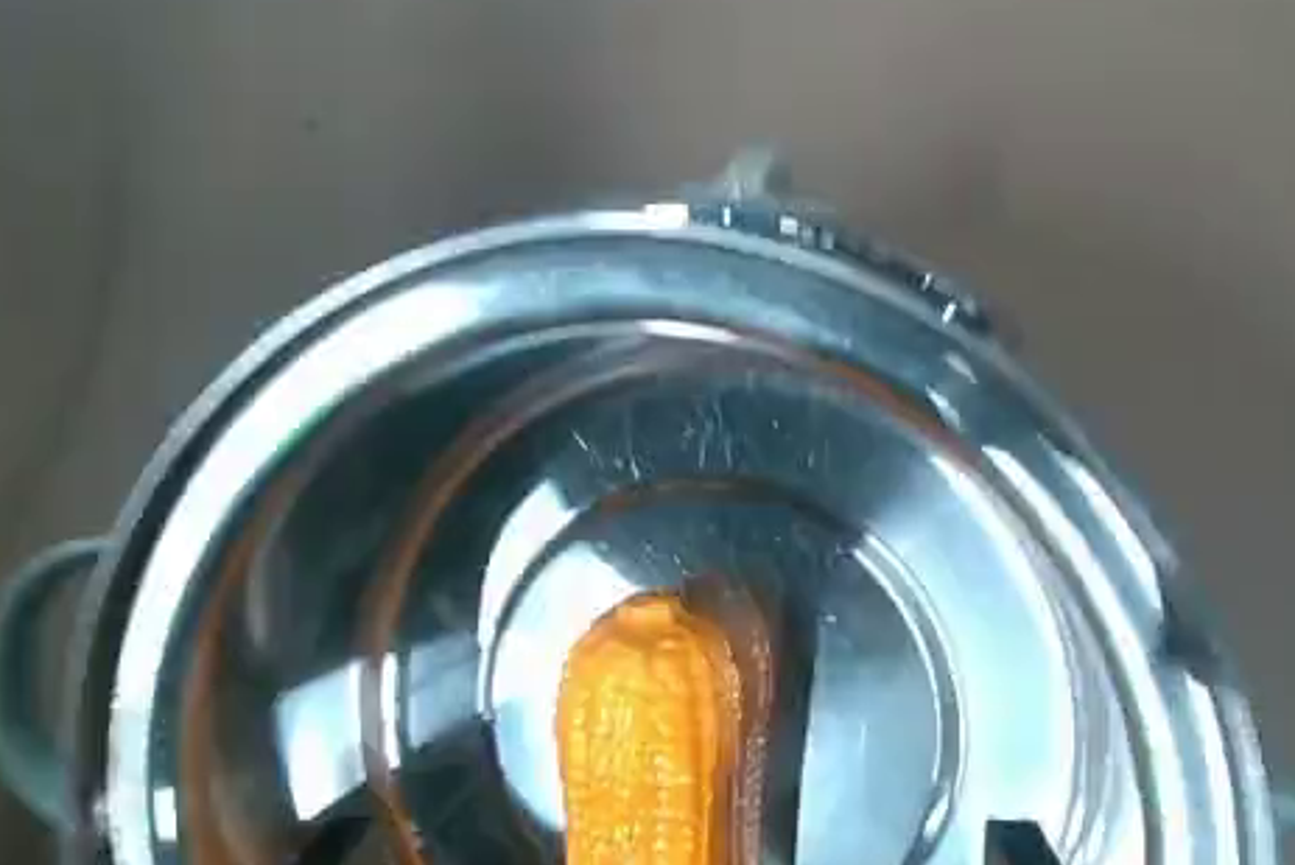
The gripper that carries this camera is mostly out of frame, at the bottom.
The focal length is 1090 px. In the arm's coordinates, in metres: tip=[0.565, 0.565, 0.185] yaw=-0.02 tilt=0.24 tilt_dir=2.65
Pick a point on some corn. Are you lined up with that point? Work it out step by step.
Corn: at (653, 858)
Spot straight below the gripper: (832, 650)
Gap right in the image ≈ -0.035 m
Gap up in the image ≈ -0.042 m
Image right, in the arm's axes = (cos(yaw), sin(yaw)) = (cos(-0.02), sin(-0.02)) = (1.000, -0.020)
Image up, in the arm's axes = (-sin(yaw), cos(yaw)) = (0.020, 1.000)
Move = gap right · image right + gap up · image up = -0.035 · (1.000, -0.020) + (-0.042) · (0.020, 1.000) = (-0.036, -0.041) m
Target = tip + move = (0.565, 0.565) + (-0.036, -0.041) = (0.529, 0.524) m
Distance to move = √((-0.036)² + (-0.041)²) = 0.055 m
Lined up (within 0.02 m)? 0.055 ≥ 0.02, so no
